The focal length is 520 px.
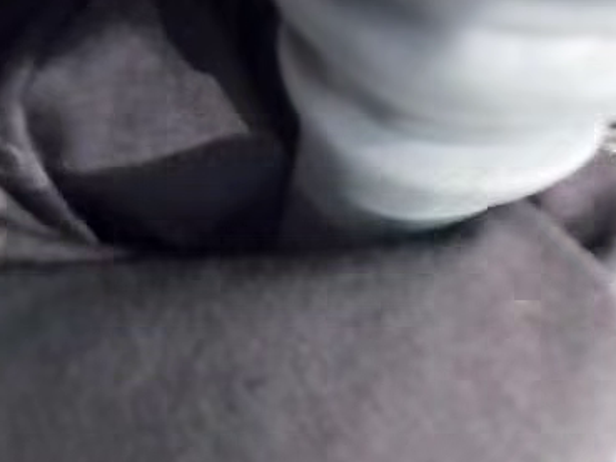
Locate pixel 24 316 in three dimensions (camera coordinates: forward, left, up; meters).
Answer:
(0.058, 0.034, -0.010)

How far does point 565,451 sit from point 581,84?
3.9 cm

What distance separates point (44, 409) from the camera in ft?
0.18

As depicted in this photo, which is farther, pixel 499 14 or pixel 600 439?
pixel 600 439

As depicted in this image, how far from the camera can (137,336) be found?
2.27 inches

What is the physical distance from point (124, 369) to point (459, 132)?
1.70 inches

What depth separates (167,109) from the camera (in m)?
0.07

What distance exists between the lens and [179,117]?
7.1 centimetres

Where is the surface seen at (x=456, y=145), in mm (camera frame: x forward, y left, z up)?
(55, -14, 9)

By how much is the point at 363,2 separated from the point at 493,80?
1.3 cm

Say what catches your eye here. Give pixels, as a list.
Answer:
- dark cloth (186, 377)

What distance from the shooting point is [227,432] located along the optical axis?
2.15 inches

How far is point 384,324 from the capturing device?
0.198 ft

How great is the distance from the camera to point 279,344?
5.9cm

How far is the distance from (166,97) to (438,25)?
0.132ft

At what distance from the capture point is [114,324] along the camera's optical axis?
0.06 meters
